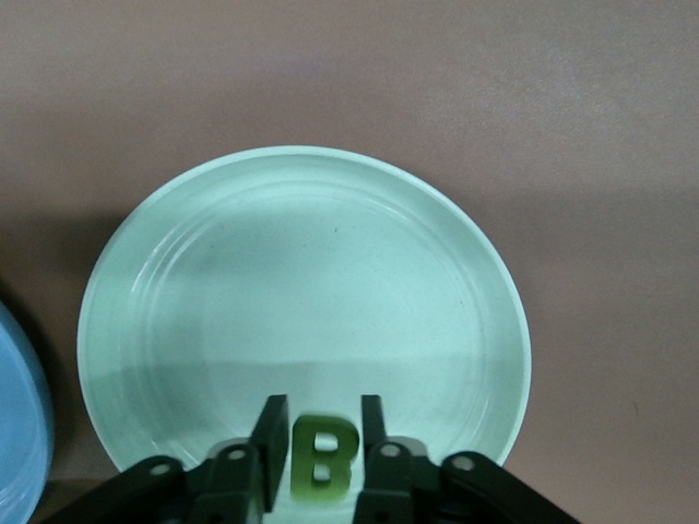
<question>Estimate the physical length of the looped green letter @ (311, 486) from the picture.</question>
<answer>Approx. 3cm.</answer>
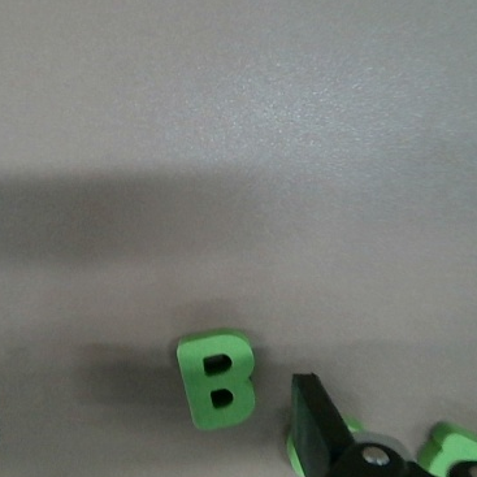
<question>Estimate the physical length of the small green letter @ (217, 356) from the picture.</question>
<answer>Approx. 3cm.</answer>
